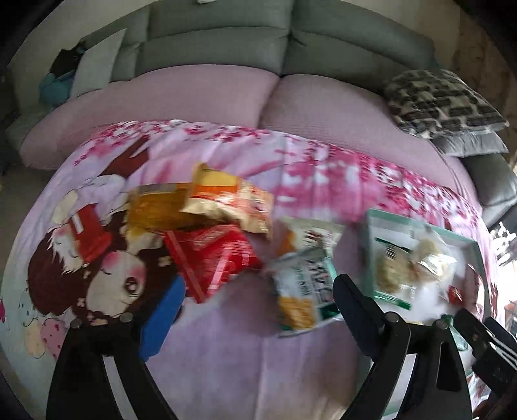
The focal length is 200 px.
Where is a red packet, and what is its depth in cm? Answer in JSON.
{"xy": [213, 255], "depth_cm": 15.0}
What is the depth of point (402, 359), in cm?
4.3
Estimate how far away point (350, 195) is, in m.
0.249
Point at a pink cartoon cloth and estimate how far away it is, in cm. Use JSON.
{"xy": [226, 355], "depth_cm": 14.4}
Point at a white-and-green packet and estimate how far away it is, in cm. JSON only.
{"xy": [303, 287], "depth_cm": 14.9}
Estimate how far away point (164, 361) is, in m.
0.134
